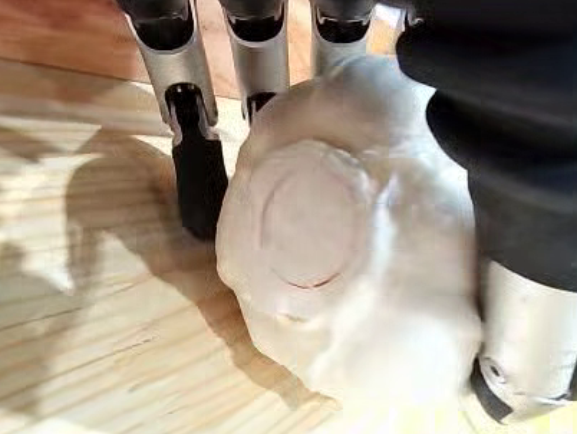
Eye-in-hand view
how far away is point x=556, y=242 from the camera in this shot
Measure in millimetres. Roughly is fine. Just the number.
Answer:
63
How far is point x=428, y=163 from point x=381, y=173 in millimetres? Roughly is fine. Just the number.
Answer:
10
distance from camera to point x=428, y=163 in millimetres? Roughly is fine. Just the number.
Answer:
86
In this picture, how far from the camera is point x=507, y=279 in millimetres? Roughly is fine. Just the number.
Answer:
71
